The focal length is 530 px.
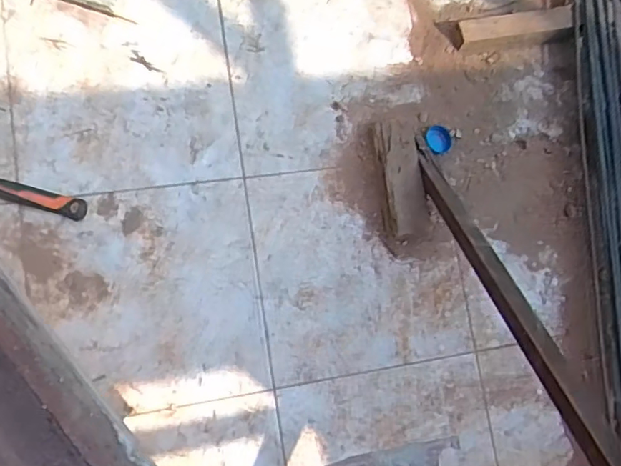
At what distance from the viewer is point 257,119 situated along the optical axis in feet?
3.335

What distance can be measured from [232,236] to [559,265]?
2.056ft

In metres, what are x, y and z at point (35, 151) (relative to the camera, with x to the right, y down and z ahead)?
(-0.496, -0.146, 0.961)

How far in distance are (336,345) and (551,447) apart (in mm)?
459

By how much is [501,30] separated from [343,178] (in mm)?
414

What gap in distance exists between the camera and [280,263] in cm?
99.8

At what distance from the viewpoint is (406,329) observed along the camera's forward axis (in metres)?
1.006

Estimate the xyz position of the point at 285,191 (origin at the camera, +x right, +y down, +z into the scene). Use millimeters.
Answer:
(-48, -78, 1010)

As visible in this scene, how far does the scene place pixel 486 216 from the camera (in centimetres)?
103.1

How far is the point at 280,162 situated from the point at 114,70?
13.83 inches

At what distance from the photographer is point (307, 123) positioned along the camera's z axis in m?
1.029

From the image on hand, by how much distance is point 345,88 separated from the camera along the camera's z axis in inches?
40.87

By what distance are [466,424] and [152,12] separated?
987 millimetres

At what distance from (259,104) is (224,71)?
0.093 meters

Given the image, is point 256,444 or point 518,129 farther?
point 518,129

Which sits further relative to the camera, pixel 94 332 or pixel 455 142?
pixel 455 142

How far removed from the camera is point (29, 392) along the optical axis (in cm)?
66.1

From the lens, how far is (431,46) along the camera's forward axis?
1059 millimetres

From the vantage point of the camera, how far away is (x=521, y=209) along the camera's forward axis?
1032 millimetres

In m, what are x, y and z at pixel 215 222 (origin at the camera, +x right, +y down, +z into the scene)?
(-0.177, -0.019, 0.992)

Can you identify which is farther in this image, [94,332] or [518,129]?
[518,129]
